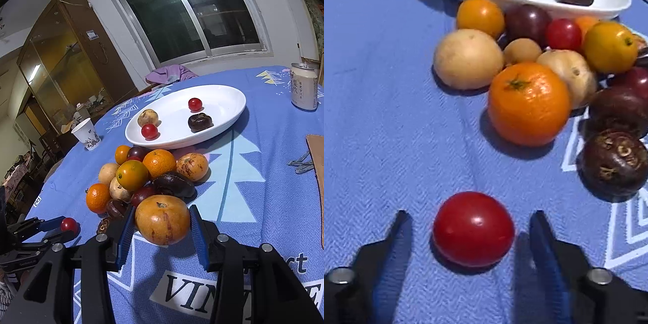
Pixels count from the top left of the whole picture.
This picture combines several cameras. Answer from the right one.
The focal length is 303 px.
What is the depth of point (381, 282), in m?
0.079
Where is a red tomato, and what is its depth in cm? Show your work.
Location: (473, 229)
Edges: (435, 217), (512, 244)
Apparent size = √((512 - 435)² + (244 - 217)²) = 82 px
Physical size ≈ 3.2 cm
Depth = focal length × physical size / apparent size = 303 × 3.2 / 82 = 11.8 cm
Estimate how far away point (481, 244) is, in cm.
10.9
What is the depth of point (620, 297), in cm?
6.3
